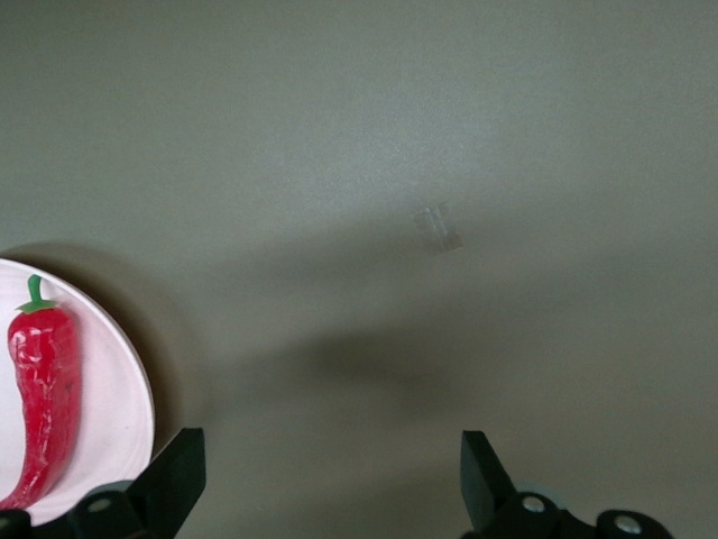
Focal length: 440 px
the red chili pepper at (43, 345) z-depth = 25.2 centimeters
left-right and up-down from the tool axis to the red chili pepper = Left by 17.7 centimeters, up by 1.3 centimeters
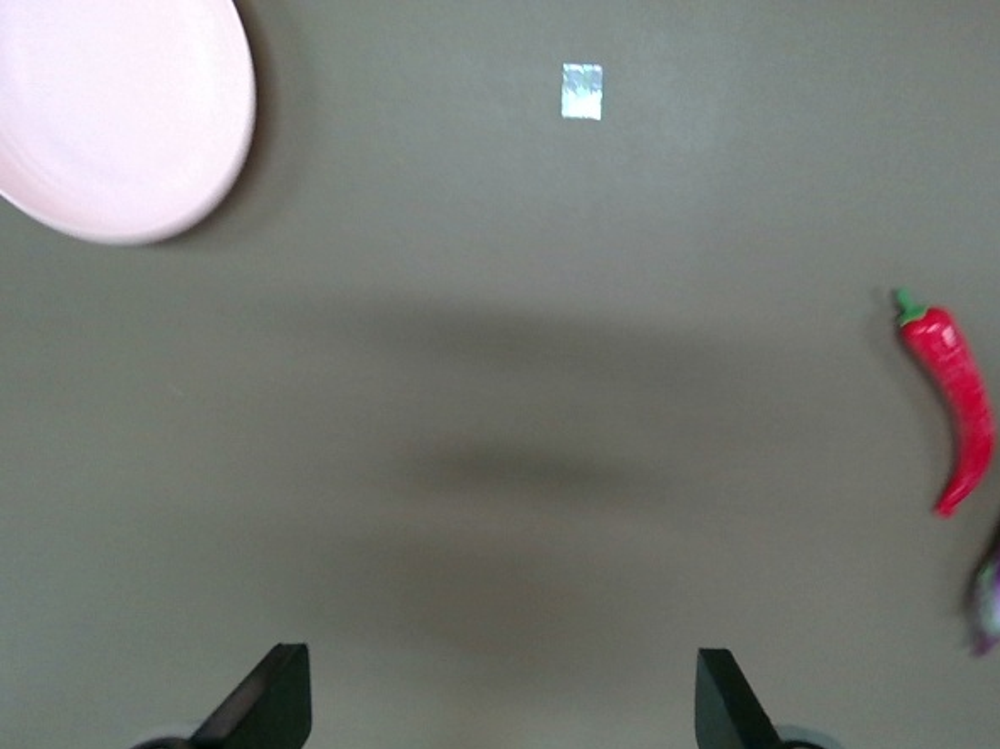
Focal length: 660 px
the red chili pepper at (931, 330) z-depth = 42.0 centimeters
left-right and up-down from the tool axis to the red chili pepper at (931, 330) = Right by 25.8 centimeters, up by 9.3 centimeters
